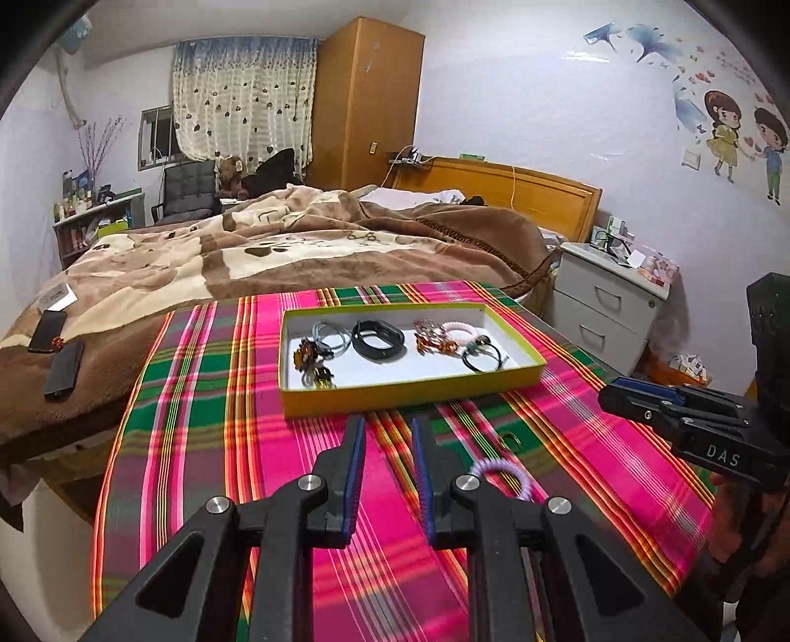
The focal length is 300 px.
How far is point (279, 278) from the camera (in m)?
0.670
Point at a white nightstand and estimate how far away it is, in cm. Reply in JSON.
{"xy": [605, 306], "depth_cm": 79.7}
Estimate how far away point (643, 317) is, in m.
0.693
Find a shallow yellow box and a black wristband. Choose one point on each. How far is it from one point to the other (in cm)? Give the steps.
Shallow yellow box: at (385, 391), depth ≈ 26.3 cm
Black wristband: at (388, 333), depth ≈ 36.7 cm
Difference across the image ≈ 5.5 cm
Depth difference = 36.7 − 26.3 = 10.4 cm
Total distance = √(difference across the image² + depth difference²) = √(5.5² + 10.4²) = 11.8 cm
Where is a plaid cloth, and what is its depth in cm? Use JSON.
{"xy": [204, 428], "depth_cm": 22.6}
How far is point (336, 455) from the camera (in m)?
0.094
